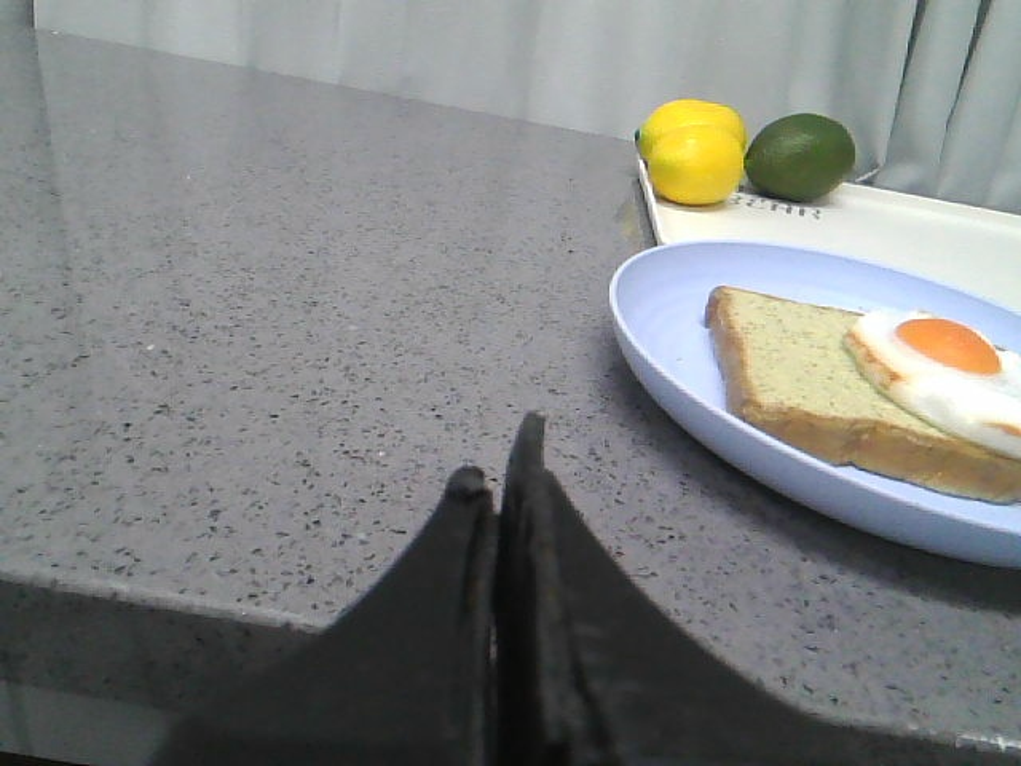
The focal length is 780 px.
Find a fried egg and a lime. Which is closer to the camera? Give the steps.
Fried egg: pixel (930, 363), depth ≈ 29.6 cm
Lime: pixel (800, 158), depth ≈ 59.1 cm
Comparison: 29.6 < 59.1
Answer: fried egg
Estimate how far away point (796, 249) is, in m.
0.410
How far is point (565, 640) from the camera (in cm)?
7.2
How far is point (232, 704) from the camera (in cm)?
5.8
